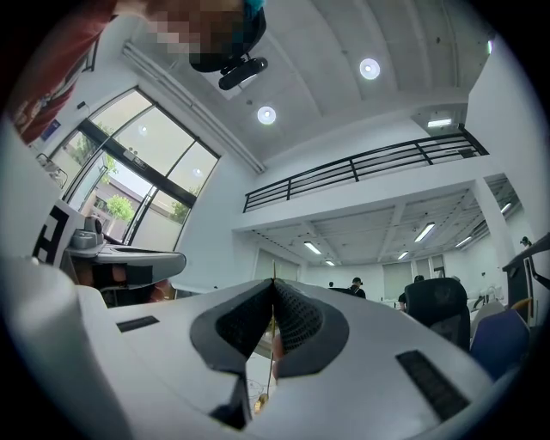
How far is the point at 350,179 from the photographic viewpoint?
7.363 ft

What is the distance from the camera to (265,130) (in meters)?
3.885

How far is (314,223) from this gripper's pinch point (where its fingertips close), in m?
2.885

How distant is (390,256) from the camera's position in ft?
13.218

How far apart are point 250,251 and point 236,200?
153.0 centimetres

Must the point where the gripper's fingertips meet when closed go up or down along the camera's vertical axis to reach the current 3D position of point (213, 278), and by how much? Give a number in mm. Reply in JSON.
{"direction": "down", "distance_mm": 1312}

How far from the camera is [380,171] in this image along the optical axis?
1.933m

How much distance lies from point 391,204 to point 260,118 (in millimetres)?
3492

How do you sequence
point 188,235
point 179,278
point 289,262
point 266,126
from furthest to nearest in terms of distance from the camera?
point 289,262 → point 266,126 → point 188,235 → point 179,278

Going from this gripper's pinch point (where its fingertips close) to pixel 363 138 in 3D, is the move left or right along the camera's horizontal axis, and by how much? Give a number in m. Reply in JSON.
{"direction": "right", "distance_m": 2.116}

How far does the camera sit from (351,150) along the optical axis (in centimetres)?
256.1

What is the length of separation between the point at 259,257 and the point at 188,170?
10.445ft

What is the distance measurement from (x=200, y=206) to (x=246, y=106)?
3.306m

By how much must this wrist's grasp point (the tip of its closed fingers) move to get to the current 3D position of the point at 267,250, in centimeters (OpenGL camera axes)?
(-24.2, -105.3, -418.4)

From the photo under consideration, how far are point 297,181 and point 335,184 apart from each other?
868 mm

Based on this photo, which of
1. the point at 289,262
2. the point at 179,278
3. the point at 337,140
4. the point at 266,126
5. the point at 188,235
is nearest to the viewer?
the point at 179,278

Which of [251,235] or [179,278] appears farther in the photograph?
[251,235]

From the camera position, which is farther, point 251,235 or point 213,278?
point 251,235

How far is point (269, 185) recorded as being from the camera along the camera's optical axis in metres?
3.432

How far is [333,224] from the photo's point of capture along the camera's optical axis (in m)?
2.788

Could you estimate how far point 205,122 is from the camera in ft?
9.391

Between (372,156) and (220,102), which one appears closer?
(372,156)

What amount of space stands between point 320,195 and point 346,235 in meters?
1.637

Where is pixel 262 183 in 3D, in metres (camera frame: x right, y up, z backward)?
(-0.394, 1.077, -3.984)

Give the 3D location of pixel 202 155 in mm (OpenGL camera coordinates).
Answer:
(-2065, 1782, -3200)

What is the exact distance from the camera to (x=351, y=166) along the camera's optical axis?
2268mm

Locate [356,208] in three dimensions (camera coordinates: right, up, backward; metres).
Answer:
(1.298, 0.150, -1.878)
